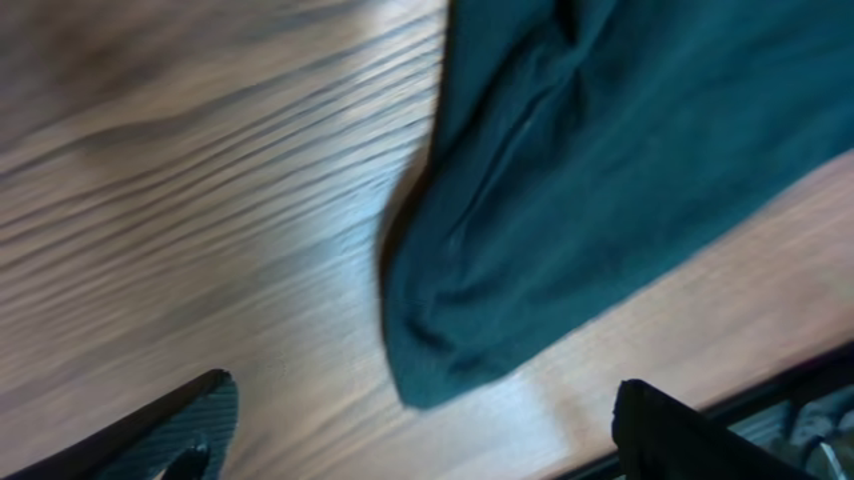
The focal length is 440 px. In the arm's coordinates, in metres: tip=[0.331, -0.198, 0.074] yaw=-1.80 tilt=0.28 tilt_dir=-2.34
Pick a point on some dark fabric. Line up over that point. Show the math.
Dark fabric: pixel (638, 114)
Spot straight below the gripper: (372, 205)
Offset right in the image ~ 0.104 m
Offset up in the image ~ 0.028 m
Image right, in the arm's axes = (cos(yaw), sin(yaw)) = (cos(-1.80), sin(-1.80)) = (-0.227, -0.974)
Image up, in the arm's axes = (-sin(yaw), cos(yaw)) = (0.974, -0.227)
Move = offset right * image right + offset up * image up = 0.104 * (-0.227, -0.974) + 0.028 * (0.974, -0.227) = (0.004, -0.108) m
New position = tip + move = (0.331, -0.198) + (0.004, -0.108) = (0.335, -0.306) m
Length of the move = sqrt(0.004**2 + (-0.108)**2) = 0.108 m
Lined up before the move (within 0.02 m)? 0.108 >= 0.02, so no
